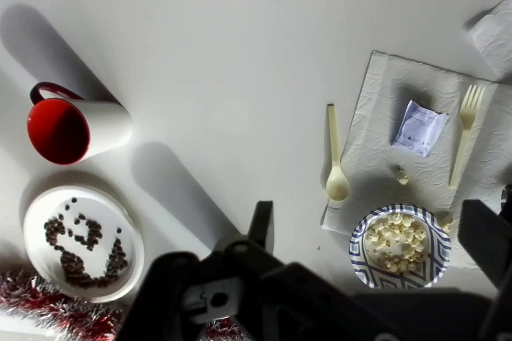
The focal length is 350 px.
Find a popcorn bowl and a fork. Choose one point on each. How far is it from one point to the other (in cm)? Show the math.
Popcorn bowl: at (421, 276), depth ≈ 53.3 cm
Fork: at (468, 112), depth ≈ 49.2 cm
Difference in the image plane ≈ 25.1 cm
Depth difference = 53.3 - 49.2 = 4.1 cm
Total distance = √(difference in the image plane² + depth difference²) = √(25.1² + 4.1²) = 25.4 cm
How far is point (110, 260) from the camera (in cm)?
62.8
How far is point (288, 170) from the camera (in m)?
0.550
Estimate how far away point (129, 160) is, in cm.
58.0
